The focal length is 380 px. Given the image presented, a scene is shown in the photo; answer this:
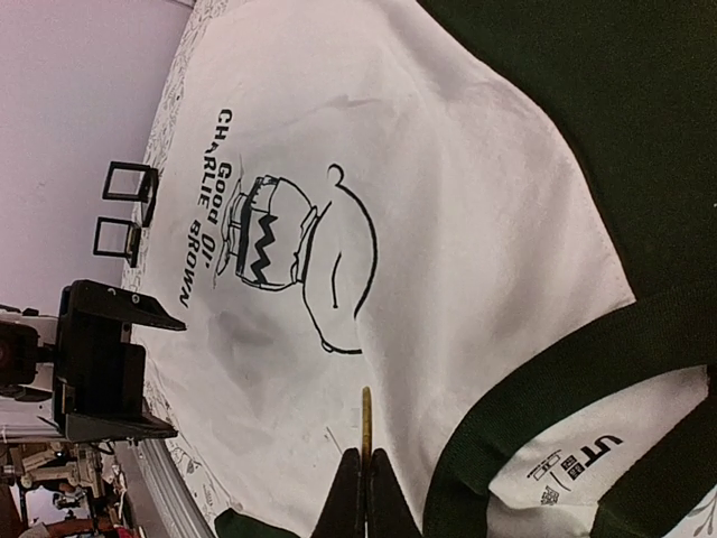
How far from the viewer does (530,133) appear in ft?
0.435

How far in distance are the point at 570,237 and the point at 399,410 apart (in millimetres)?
105

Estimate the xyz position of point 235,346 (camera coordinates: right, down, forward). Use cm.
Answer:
(-9.6, 6.1, 28.2)

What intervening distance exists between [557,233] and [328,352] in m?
0.132

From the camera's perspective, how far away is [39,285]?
0.605m

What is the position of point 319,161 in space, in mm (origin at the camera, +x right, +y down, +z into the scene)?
(-24, -64, 226)

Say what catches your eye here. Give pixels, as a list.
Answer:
- brooch (365, 417)

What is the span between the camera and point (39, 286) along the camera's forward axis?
605 millimetres

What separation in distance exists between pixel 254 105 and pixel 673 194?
305 mm

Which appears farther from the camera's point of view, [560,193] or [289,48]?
[289,48]

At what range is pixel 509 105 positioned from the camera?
140 mm

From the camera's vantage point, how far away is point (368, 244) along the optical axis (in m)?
0.191

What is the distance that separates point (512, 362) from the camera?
13.2 centimetres

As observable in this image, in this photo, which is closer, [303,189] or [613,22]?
[613,22]

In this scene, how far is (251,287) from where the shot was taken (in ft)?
0.887

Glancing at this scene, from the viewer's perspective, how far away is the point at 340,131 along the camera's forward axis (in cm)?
21.4

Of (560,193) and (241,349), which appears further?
(241,349)

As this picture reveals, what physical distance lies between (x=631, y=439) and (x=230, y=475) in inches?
11.75
